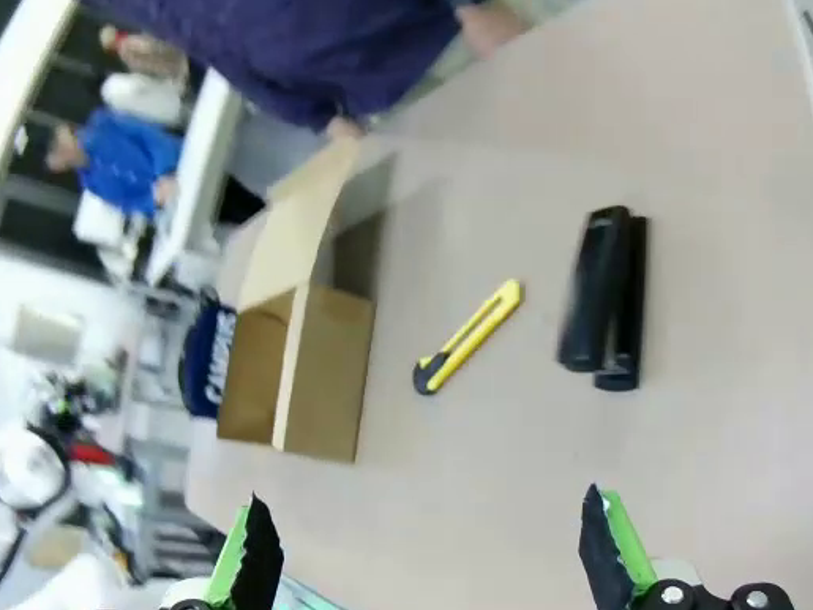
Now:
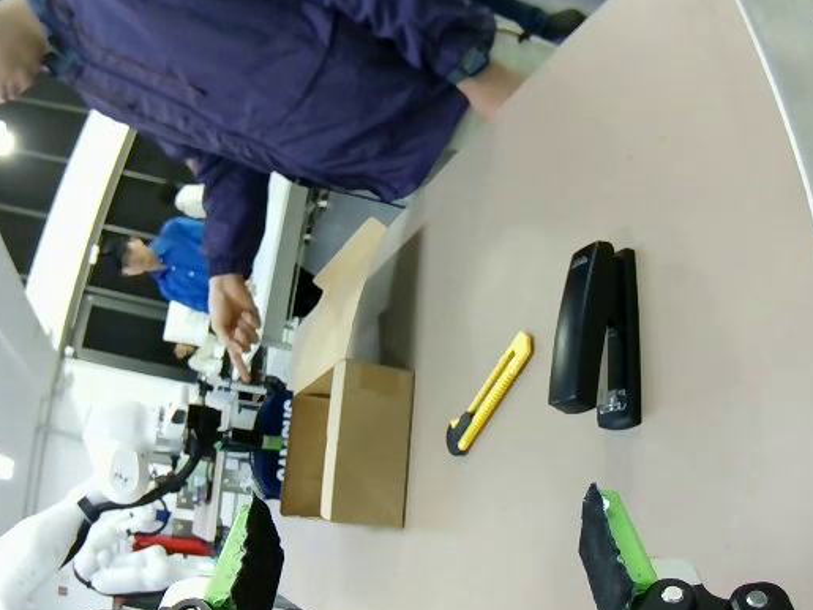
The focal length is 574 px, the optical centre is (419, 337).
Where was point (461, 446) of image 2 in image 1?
[430, 386]
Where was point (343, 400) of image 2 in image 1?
[303, 326]
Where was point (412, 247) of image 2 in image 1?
[383, 172]
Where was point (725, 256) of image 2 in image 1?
[744, 247]
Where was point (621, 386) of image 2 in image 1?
[623, 350]
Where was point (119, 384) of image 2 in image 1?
[27, 279]
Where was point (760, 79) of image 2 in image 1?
[801, 88]
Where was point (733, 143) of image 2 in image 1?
[765, 141]
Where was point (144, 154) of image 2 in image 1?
[79, 37]
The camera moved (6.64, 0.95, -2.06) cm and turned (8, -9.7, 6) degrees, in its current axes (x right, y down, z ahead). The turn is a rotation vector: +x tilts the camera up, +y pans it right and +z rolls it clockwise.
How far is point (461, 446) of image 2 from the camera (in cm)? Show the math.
Same point in image 1: (430, 386)
Lens distortion: small
With the camera's turn undone = (430, 386) rotated by (-8, 9.7, -6) degrees = (539, 463)
Parallax in x = 539 - 461 = 78 px
Pixels from centre = 539 - 419 = 120 px
Depth = (focal length × move right - pixels from centre × move ahead) / parallax = (574 × 6.64 - 120 × (-2.06)) / 78 = (3811.36 - (-247.2)) / 78 = 4058.56 / 78 = 52.0 cm
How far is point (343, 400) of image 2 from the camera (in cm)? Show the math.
Same point in image 1: (303, 326)
Lens distortion: small
With the camera's turn undone = (303, 326) rotated by (-8, 9.7, -6) degrees = (405, 413)
Parallax in x = 405 - 343 = 62 px
Pixels from centre = 405 - 419 = -14 px
Depth = (focal length × move right - pixels from centre × move ahead) / parallax = (574 × 6.64 - (-14) × (-2.06)) / 62 = (3811.36 - 28.84) / 62 = 3782.52 / 62 = 61.0 cm
